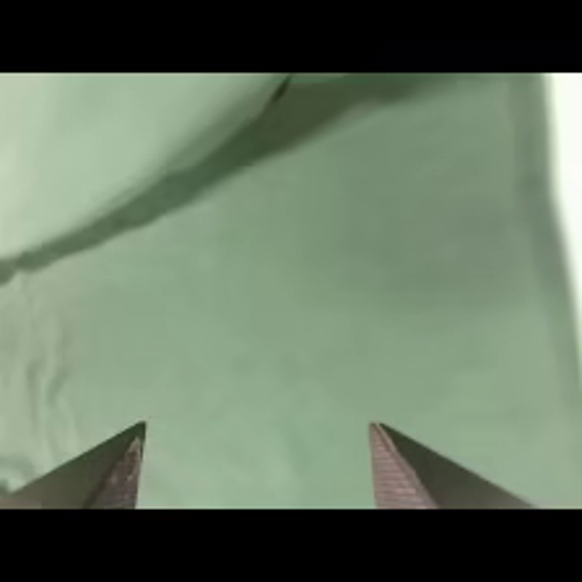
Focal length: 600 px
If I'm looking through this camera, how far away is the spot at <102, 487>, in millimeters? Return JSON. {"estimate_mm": 152}
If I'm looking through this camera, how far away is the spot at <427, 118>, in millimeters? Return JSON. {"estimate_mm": 212}
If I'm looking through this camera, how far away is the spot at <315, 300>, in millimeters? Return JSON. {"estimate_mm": 262}
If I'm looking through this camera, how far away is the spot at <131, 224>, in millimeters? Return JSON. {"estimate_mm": 330}
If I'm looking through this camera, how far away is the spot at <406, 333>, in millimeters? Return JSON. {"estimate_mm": 238}
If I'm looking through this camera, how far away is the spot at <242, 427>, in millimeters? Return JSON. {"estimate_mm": 312}
